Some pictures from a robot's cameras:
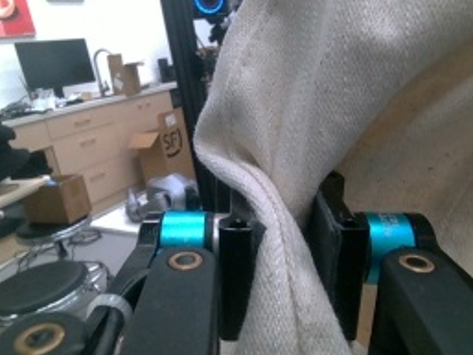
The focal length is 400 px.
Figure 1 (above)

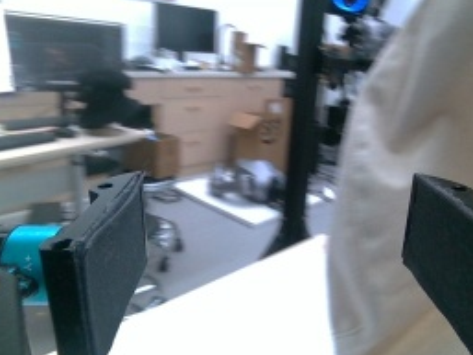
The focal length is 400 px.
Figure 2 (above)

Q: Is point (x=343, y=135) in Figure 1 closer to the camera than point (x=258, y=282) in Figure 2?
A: yep
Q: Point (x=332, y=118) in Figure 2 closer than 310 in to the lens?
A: yep
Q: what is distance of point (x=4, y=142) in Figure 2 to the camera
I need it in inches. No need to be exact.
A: 58 in
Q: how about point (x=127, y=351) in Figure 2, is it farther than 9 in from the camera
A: yep
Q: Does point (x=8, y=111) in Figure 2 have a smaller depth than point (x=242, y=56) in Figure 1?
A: nope
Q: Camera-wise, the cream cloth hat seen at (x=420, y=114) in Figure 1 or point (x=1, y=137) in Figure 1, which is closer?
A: the cream cloth hat seen at (x=420, y=114) in Figure 1
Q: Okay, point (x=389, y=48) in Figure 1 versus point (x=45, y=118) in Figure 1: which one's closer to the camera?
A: point (x=389, y=48) in Figure 1
